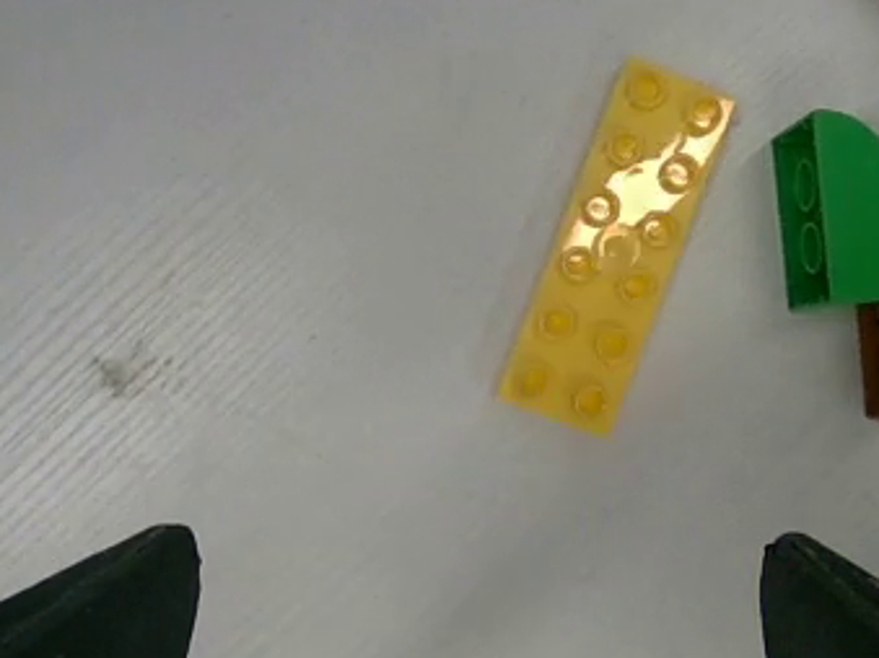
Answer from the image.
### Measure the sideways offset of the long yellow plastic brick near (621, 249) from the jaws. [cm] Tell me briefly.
Should be 3.4 cm right.

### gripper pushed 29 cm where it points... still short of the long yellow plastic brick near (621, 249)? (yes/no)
no

